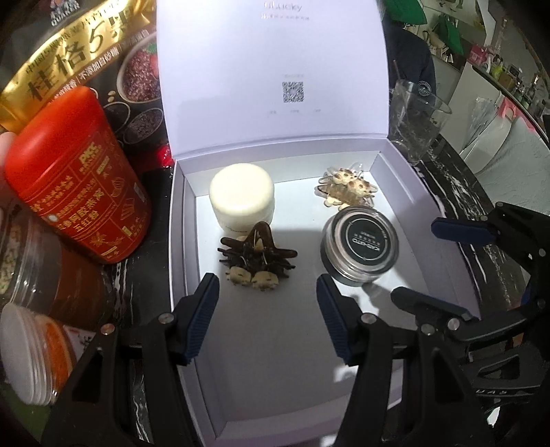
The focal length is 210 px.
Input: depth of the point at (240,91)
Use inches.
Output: 5.9in
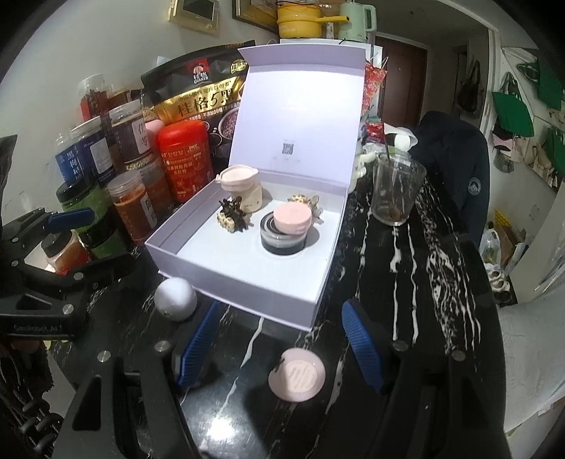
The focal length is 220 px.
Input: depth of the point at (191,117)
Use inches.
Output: 14.6in
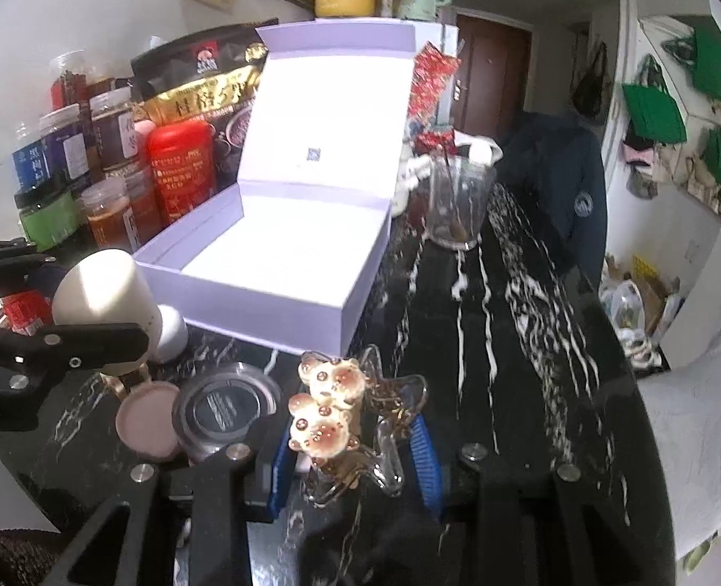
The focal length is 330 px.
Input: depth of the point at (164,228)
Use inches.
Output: 16.6in
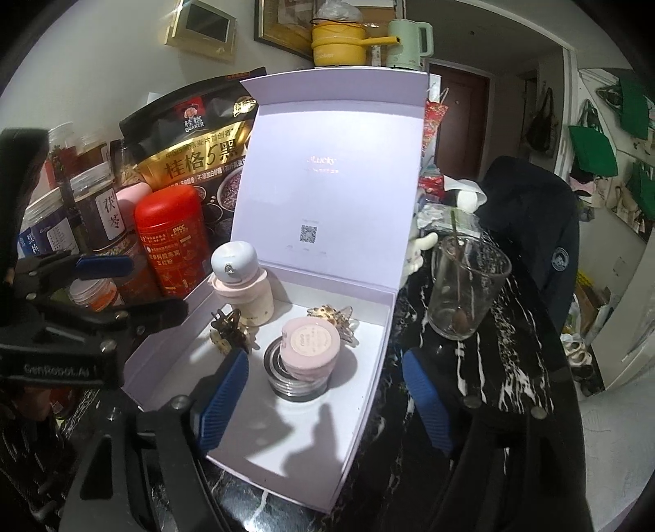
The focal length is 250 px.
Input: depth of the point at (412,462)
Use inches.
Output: 6.9in
